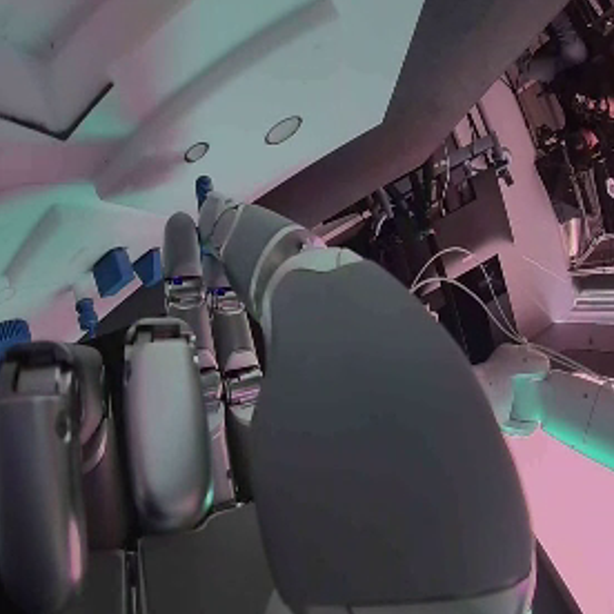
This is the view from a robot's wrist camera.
* **distance from the surface at (368, 43) to the surface at (221, 159):** 0.087 m
* **distance from the surface at (452, 63) to the surface at (377, 16):** 0.132 m
* **distance from the surface at (110, 216) to the surface at (245, 185):** 0.099 m
* **the surface at (377, 16) depth:** 0.108 m
* **range to the surface at (368, 43):** 0.124 m
